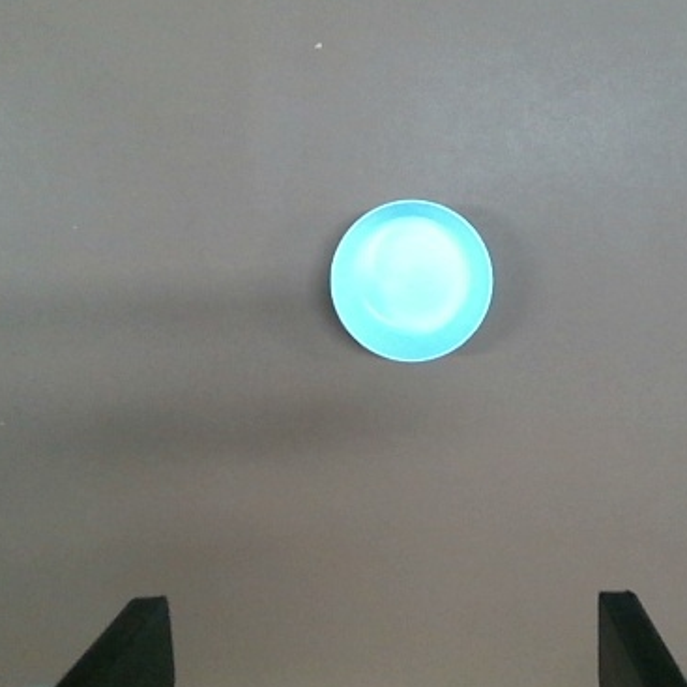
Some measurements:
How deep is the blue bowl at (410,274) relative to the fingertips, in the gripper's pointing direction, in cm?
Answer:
41.7
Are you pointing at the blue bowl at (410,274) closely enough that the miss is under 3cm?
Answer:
no
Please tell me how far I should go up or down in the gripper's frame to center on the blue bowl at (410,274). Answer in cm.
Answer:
up by 6.5
